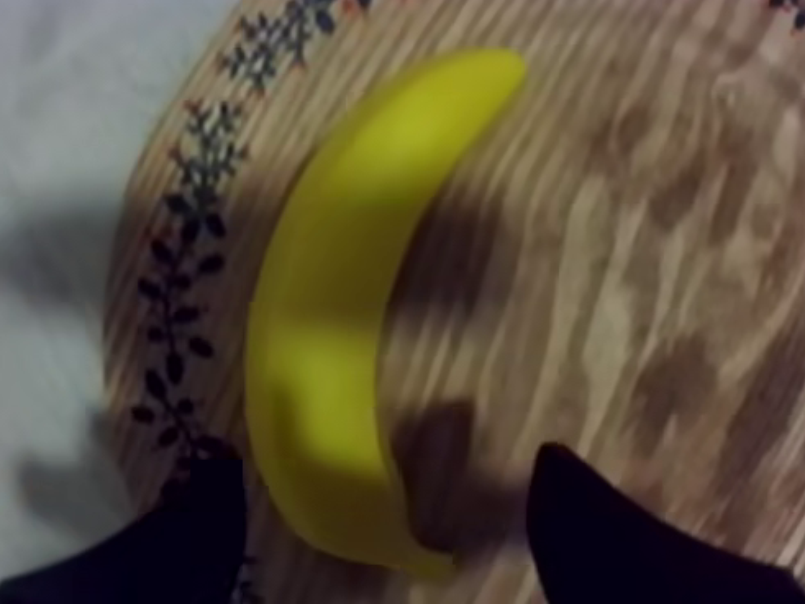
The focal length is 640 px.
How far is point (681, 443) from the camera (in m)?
0.190
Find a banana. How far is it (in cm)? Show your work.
Position in the image: (379, 168)
Edges: (334, 554), (405, 73)
Span in pixels = √((405 − 334)² + (554 − 73)²) = 486 px
Real span ≈ 14.1 cm
Depth = focal length × real span ÷ span in pixels = 640 × 14.1 ÷ 486 = 18.6 cm
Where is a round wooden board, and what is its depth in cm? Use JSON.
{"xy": [654, 315], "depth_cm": 18.7}
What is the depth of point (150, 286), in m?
0.181
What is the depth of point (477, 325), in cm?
18.9
